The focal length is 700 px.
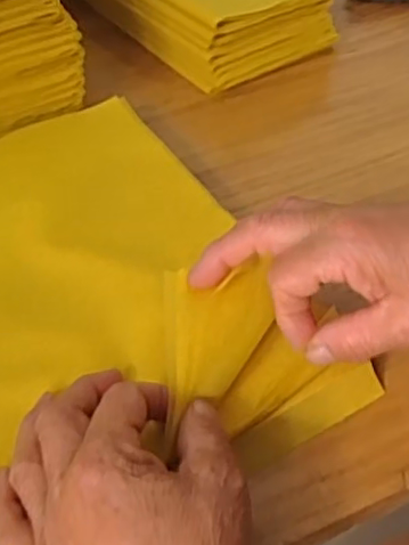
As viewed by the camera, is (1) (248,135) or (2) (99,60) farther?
(2) (99,60)

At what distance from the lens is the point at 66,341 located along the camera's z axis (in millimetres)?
362

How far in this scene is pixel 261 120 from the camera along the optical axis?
21.10 inches

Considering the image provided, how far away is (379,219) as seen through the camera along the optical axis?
0.978 feet

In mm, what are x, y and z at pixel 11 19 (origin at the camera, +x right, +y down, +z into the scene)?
(-129, -169, 475)

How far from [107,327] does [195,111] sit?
0.820 feet

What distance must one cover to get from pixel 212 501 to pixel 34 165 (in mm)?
290

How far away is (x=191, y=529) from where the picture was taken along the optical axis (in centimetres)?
24.4

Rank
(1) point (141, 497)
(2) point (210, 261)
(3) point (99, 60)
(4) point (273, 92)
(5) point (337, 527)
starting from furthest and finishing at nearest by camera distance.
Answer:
(3) point (99, 60) > (4) point (273, 92) > (2) point (210, 261) > (5) point (337, 527) > (1) point (141, 497)

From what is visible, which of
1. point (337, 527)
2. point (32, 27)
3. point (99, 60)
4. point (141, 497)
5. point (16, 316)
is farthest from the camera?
point (99, 60)

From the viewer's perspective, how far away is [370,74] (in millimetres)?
566

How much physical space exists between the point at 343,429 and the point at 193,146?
0.26 metres

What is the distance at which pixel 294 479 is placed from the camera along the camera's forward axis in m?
0.32

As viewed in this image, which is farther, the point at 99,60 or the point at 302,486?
the point at 99,60

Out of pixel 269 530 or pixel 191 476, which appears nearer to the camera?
pixel 191 476

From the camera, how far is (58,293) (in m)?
0.39

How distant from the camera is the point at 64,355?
0.35 m

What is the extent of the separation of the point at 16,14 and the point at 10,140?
84mm

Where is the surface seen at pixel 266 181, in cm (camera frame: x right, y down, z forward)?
(4.2, -6.2, 47.4)

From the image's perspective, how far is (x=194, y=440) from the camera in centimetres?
28.6

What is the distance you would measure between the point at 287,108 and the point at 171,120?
9.1cm

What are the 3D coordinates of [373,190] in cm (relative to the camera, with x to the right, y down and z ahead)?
(11.2, -5.4, 45.7)

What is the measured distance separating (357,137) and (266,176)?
0.08m
